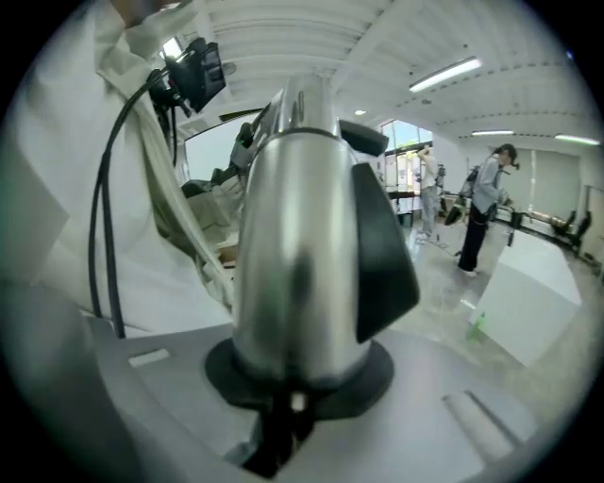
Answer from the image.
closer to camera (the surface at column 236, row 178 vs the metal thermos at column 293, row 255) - The metal thermos at column 293, row 255
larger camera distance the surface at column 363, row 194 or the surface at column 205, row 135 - The surface at column 205, row 135
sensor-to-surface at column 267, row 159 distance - 63 millimeters
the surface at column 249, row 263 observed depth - 55 millimeters
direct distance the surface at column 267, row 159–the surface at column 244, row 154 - 136 millimeters
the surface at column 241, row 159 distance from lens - 166 millimeters
